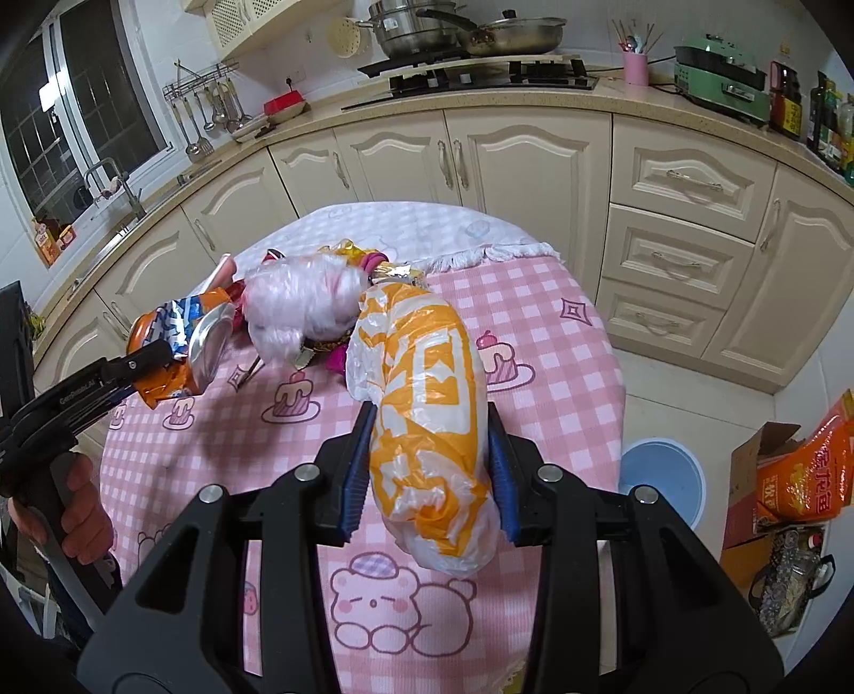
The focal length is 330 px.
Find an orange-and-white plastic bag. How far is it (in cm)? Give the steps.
Position in the image: (413, 360)
Edges: (372, 435), (486, 424)
Size in pixels = sqrt((486 - 372)^2 + (435 - 424)^2) = 115 px
True size ≈ 3.5 cm
Distance from the camera = focal length * true size / size in pixels = 330 * 3.5 / 115 = 10.0 cm
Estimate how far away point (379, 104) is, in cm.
75.9
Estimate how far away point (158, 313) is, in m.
0.188
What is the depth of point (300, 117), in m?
1.253
